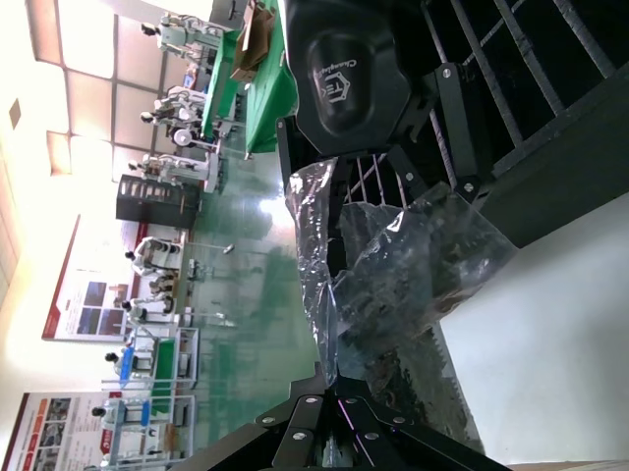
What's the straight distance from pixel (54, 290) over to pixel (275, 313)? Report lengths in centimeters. Roughly 615.5 centimeters.
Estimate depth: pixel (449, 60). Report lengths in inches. Roughly 17.2 inches.
